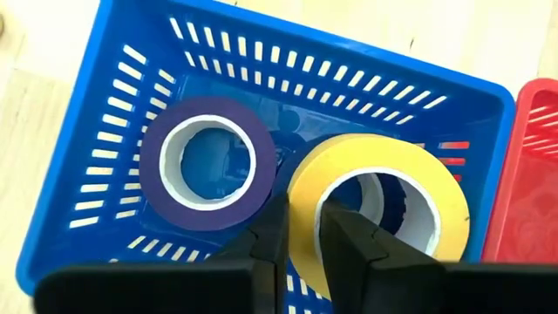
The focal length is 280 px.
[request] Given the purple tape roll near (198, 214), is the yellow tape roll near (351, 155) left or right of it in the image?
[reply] right
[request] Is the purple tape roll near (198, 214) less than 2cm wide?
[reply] nope
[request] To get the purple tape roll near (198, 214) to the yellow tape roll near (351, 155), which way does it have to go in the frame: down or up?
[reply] up
